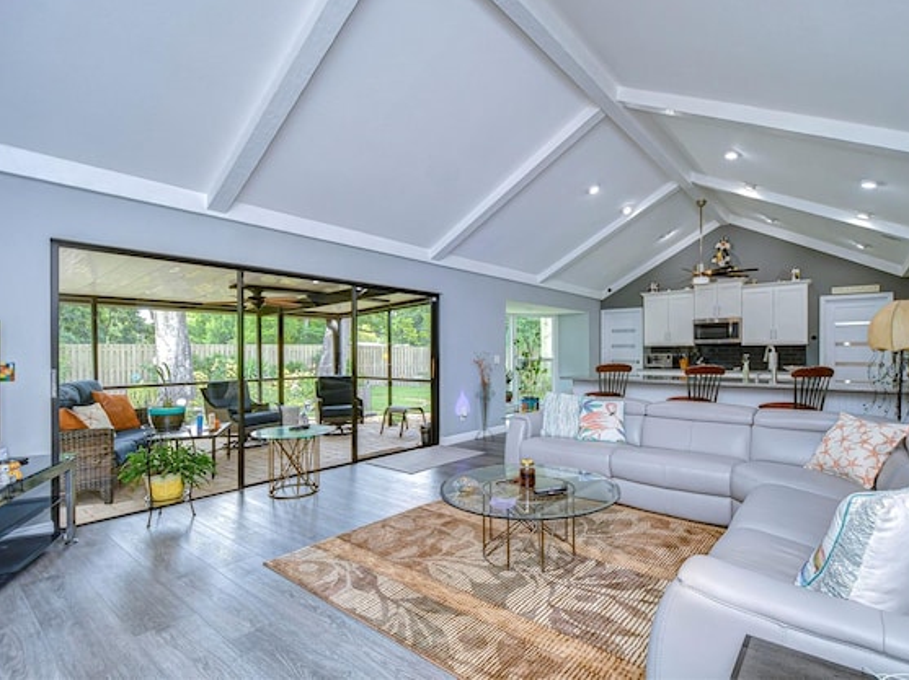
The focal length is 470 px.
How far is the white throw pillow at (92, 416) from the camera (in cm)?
400.4
